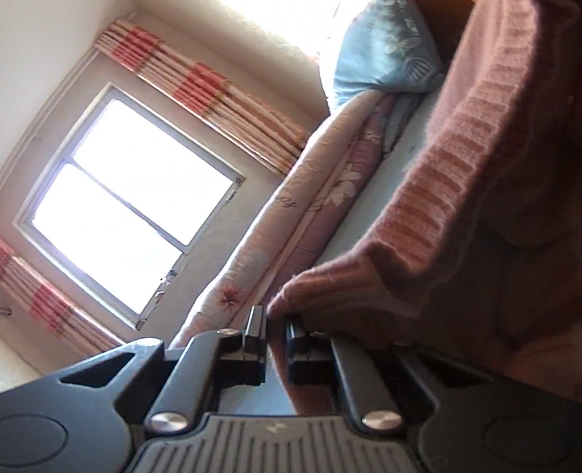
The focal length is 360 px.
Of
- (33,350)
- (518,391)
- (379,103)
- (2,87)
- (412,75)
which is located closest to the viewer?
(518,391)

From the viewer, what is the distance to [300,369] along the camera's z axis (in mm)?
94

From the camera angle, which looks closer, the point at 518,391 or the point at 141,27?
the point at 518,391

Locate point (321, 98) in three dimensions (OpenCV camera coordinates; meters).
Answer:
(0.213, -0.926, 2.330)

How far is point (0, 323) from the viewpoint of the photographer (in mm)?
2135

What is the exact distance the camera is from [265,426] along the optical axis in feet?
0.199

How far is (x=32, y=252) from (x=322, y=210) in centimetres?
251.7

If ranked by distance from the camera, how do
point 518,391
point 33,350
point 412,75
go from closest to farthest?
1. point 518,391
2. point 412,75
3. point 33,350

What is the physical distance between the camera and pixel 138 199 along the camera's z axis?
8.575 ft

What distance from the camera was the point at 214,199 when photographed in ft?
8.865

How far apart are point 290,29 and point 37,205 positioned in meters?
2.377

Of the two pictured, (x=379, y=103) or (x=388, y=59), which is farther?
(x=379, y=103)

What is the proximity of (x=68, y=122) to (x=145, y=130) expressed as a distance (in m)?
0.688

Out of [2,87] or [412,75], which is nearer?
[412,75]

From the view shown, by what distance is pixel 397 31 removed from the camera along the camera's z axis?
93.6 centimetres

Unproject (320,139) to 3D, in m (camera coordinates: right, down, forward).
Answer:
(0.094, -0.303, 1.108)

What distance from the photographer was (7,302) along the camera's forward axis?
2.250 meters

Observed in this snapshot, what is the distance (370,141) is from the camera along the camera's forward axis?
110.8 cm

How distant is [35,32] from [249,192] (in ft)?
6.540

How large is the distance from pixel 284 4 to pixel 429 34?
38.52 inches

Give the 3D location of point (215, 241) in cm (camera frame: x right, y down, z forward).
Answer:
(-54.5, 4.0, 261.0)

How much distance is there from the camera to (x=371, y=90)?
1.150m

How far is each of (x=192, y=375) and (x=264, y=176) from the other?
103.08 inches
